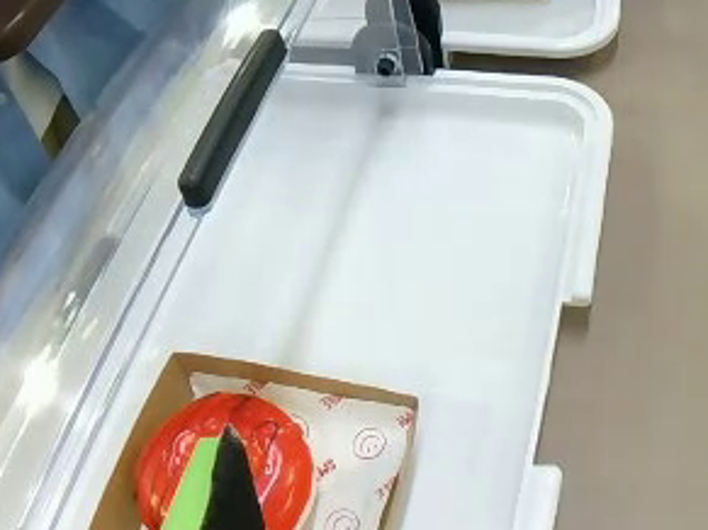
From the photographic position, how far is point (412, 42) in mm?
571

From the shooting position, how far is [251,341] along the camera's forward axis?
1.679 ft

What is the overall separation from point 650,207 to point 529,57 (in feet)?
0.537

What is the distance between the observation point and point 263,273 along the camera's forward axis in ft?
1.774

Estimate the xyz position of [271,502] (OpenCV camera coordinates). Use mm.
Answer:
(-41, 116, 421)

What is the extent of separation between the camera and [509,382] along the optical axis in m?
0.469

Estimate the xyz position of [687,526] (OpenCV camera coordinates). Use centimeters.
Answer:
(16.3, 13.3, 40.6)

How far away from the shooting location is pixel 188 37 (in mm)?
428

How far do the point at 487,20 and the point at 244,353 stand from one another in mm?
324

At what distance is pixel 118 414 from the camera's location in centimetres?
49.5

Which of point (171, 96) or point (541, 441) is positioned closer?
point (171, 96)

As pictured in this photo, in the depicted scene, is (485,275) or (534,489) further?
(485,275)

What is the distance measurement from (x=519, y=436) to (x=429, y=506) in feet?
0.196

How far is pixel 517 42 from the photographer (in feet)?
1.977

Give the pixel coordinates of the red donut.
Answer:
[281, 448]

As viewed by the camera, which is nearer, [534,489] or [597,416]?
[534,489]

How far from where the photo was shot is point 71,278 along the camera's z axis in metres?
0.349
